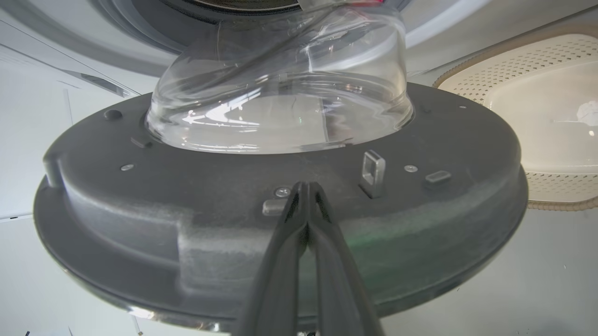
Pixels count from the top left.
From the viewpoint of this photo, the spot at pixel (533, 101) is 0.38 meters away.
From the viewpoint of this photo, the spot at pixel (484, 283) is 0.51 meters away.
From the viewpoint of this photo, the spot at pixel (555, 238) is 0.38 meters away.
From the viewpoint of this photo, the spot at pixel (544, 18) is 0.25 meters away.
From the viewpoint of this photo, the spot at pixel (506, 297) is 0.46 meters away.
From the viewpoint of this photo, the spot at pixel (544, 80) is 0.33 meters away.
